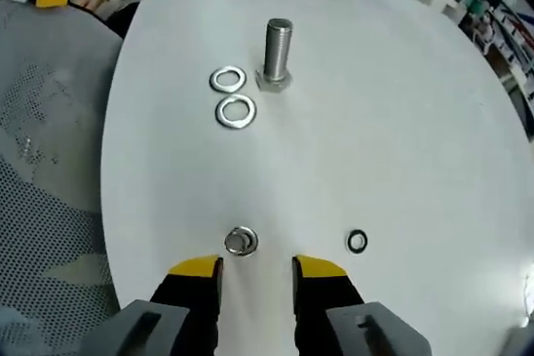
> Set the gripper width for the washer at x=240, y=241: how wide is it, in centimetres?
About 2.3 centimetres
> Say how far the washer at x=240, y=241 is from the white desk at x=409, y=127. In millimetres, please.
About 205 millimetres
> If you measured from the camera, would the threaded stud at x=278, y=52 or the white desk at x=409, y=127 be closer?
The threaded stud
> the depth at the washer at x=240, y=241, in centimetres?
About 13.8 centimetres
